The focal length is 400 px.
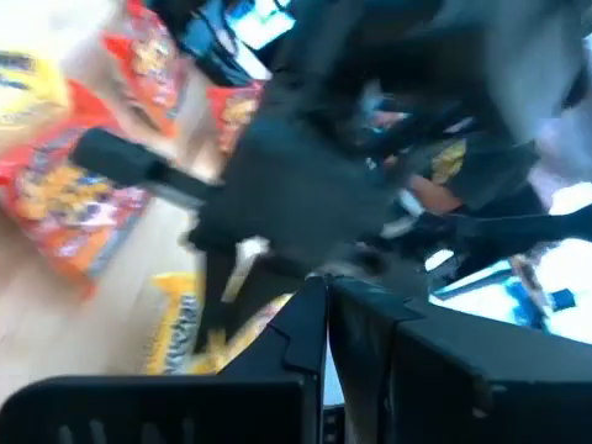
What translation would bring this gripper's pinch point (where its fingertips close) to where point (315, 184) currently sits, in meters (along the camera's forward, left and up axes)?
(0.058, 0.000, 0.036)

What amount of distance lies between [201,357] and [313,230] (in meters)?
0.101

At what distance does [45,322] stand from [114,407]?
298mm

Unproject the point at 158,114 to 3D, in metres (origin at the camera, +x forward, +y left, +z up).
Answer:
(0.446, 0.155, 0.121)

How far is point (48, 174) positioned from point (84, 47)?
243 mm

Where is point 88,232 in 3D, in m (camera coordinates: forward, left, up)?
(0.296, 0.156, -0.008)

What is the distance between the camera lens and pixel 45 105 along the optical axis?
0.315 metres

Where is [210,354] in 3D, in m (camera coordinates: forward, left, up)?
(0.217, 0.047, -0.073)

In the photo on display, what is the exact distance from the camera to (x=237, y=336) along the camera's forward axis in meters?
0.217

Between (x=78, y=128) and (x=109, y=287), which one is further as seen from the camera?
(x=109, y=287)

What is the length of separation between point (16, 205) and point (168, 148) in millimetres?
234

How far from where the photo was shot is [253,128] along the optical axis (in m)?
0.177

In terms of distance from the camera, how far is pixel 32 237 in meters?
0.264

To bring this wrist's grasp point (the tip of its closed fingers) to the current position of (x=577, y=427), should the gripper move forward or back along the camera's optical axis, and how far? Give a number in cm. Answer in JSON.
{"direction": "back", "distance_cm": 7.3}

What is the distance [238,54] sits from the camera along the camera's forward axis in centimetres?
69.3

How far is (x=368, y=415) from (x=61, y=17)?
1.700ft

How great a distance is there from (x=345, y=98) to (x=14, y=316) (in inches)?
10.22

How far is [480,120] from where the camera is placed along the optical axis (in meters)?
0.155

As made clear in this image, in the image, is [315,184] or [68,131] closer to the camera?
[315,184]

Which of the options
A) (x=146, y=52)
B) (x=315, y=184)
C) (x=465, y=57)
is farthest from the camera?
(x=146, y=52)

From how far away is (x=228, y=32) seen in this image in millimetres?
657

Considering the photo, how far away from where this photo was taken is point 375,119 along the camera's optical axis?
0.180 meters

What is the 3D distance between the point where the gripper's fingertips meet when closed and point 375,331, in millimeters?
40

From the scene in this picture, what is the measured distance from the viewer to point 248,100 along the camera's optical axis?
1.813 feet

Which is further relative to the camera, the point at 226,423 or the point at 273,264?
the point at 273,264

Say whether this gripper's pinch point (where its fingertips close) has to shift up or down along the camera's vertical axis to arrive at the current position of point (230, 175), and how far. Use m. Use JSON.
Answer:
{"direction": "up", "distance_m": 0.041}

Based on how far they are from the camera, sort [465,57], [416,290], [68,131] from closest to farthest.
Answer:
1. [465,57]
2. [416,290]
3. [68,131]
